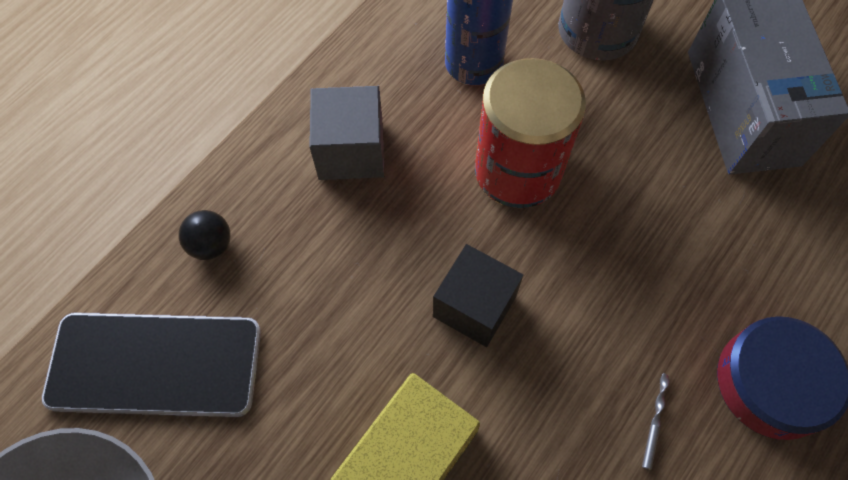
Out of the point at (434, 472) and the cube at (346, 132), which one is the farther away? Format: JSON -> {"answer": "cube at (346, 132)"}
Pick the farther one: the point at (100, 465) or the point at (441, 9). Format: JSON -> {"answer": "point at (441, 9)"}
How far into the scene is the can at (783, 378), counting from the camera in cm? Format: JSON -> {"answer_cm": 52.2}
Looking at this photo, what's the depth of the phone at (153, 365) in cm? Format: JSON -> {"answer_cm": 55.4}
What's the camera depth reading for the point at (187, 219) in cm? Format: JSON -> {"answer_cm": 57.2}
